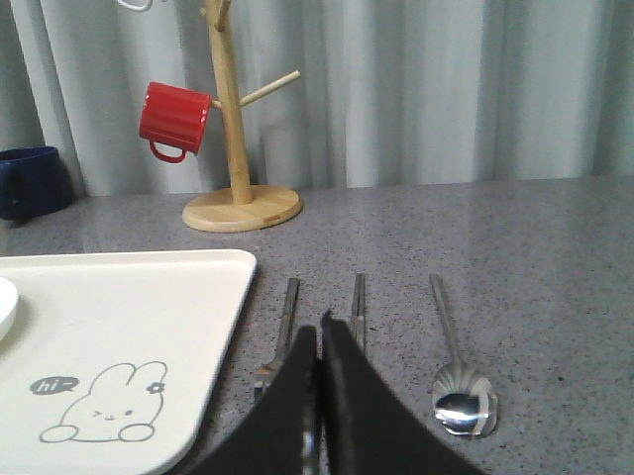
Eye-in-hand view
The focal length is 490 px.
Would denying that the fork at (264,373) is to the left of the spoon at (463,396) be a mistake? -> yes
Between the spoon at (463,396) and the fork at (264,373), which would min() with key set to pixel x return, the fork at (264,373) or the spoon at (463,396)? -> the fork
